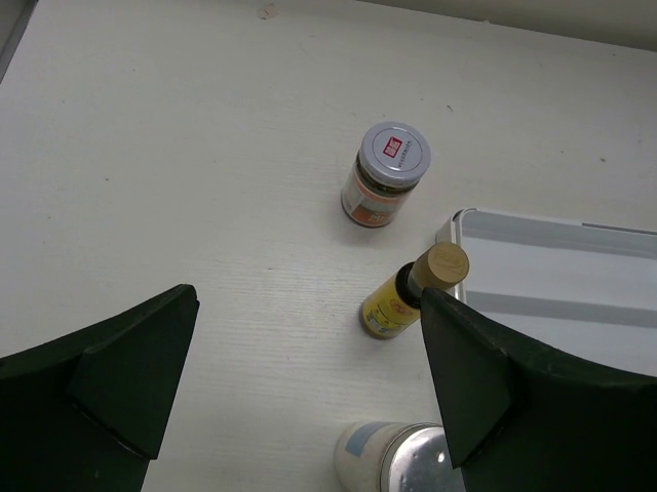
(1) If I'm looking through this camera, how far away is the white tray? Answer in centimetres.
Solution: 42.1 centimeters
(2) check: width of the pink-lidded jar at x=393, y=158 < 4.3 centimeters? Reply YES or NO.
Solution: NO
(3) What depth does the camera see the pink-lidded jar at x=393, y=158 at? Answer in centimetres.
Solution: 34.2 centimeters
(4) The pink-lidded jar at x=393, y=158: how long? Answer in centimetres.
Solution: 10.6 centimeters
